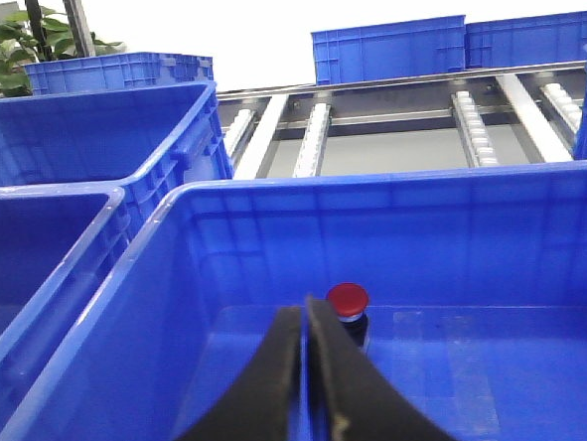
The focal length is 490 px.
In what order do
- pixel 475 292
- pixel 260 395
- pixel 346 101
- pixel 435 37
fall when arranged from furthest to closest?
pixel 435 37 → pixel 346 101 → pixel 475 292 → pixel 260 395

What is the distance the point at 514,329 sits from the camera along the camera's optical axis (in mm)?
484

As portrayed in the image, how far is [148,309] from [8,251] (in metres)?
0.258

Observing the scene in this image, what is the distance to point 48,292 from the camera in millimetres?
376

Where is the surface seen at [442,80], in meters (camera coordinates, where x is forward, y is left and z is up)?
(1.053, -0.322, 0.302)

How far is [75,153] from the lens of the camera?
86.8 centimetres

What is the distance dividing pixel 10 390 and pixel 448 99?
0.981 meters

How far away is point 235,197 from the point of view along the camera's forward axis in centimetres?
47.7

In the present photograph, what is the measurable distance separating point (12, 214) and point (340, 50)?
1114 mm

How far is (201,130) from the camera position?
68.1cm

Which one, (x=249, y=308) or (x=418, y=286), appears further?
(x=249, y=308)

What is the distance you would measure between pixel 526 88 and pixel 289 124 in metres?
0.505

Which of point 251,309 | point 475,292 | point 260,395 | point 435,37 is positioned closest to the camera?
point 260,395

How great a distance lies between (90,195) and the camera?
0.499 metres

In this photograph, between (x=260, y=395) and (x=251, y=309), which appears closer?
(x=260, y=395)

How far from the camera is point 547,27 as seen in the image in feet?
5.326

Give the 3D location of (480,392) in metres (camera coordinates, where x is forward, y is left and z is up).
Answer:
(0.440, -0.165, -0.152)

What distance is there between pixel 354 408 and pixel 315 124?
0.968 m

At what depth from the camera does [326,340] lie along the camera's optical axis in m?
0.094

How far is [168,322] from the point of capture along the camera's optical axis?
443mm

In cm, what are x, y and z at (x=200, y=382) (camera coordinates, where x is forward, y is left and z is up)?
(48.3, 9.1, -15.8)

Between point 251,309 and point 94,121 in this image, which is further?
point 94,121

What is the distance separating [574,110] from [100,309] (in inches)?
35.15
